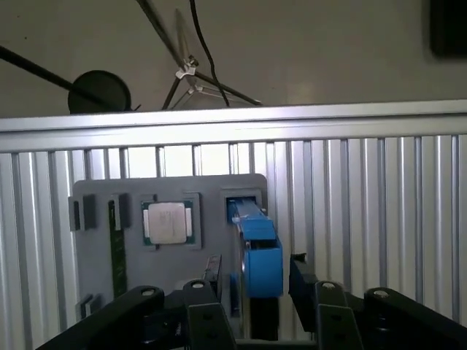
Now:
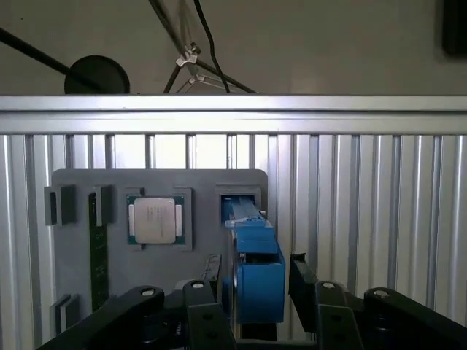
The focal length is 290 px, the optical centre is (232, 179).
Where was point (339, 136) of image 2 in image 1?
[329, 141]
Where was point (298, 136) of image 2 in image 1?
[292, 142]
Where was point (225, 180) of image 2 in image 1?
[228, 184]
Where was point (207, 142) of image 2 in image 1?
[211, 151]
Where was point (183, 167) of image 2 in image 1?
[190, 174]
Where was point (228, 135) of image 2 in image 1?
[230, 144]
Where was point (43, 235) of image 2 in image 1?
[67, 241]
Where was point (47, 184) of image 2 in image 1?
[68, 195]
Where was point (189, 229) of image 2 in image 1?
[198, 229]
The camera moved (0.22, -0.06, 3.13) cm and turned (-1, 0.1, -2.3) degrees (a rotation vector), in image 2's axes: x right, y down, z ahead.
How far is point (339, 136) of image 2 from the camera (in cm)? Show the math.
In image 1: (329, 141)
Lens distortion: small
Corrected for the turn = (329, 141) rotated by (1, -0.1, 2.3) degrees = (330, 140)
Parallax in x = 330 - 339 = -9 px, too small to triangulate
Depth ≈ 27.9 cm
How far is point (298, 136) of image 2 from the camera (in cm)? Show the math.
In image 1: (292, 142)
Lens distortion: small
Corrected for the turn = (292, 142) rotated by (1, -0.1, 2.3) degrees = (293, 139)
Parallax in x = 293 - 298 = -5 px, too small to triangulate
Depth ≈ 28.0 cm
